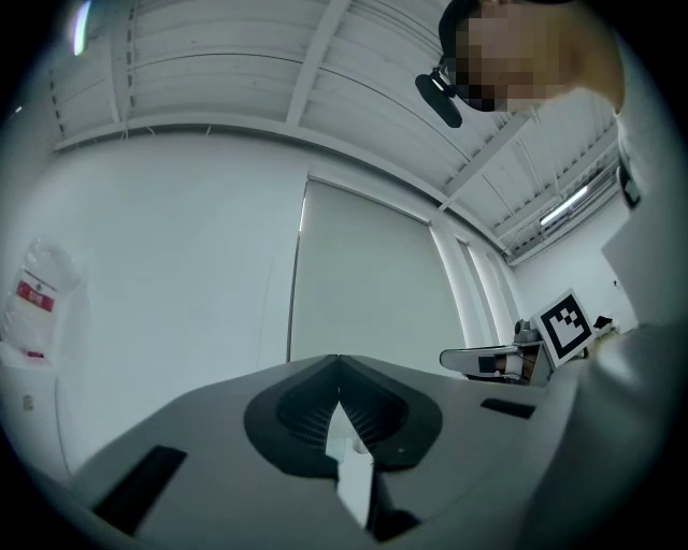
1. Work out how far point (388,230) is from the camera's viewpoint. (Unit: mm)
1383 millimeters
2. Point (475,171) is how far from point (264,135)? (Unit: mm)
2182 millimeters
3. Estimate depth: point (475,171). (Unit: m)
1.305 meters
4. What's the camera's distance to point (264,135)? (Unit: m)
1.116 meters
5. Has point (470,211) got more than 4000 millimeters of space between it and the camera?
no
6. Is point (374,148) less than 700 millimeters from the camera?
no
